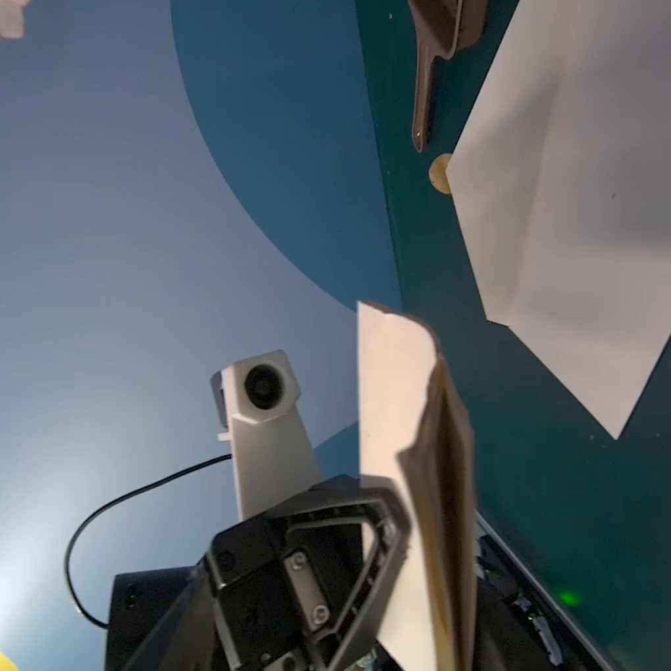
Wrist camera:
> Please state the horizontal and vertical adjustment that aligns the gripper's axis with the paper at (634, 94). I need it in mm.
right: 136 millimeters, then up: 99 millimeters
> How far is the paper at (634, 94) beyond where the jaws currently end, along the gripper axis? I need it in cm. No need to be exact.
17 centimeters
